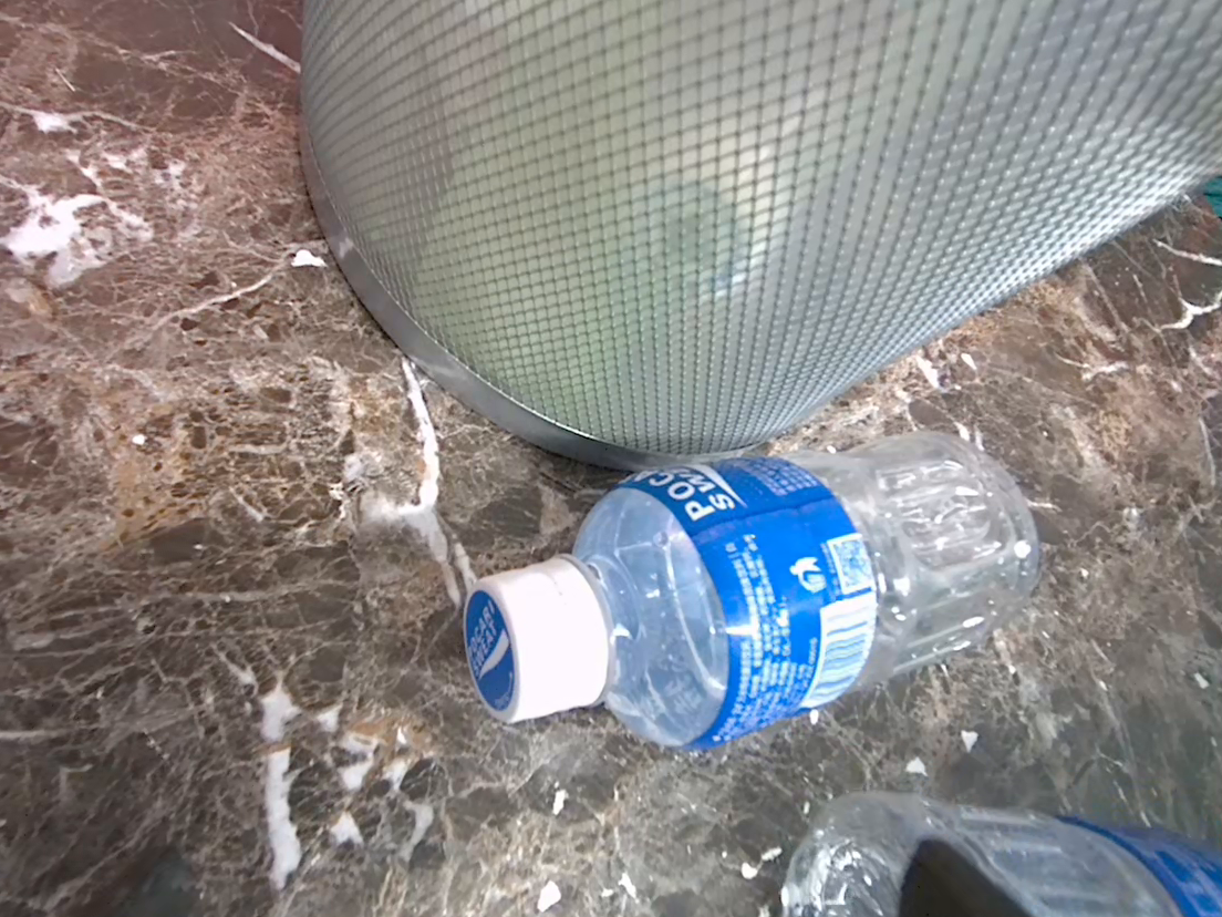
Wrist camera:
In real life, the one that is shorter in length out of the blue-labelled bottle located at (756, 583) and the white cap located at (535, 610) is the white cap.
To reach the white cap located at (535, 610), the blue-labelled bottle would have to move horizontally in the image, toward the left.
